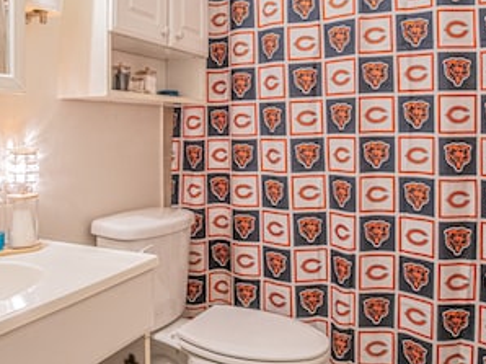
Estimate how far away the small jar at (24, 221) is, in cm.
129.2
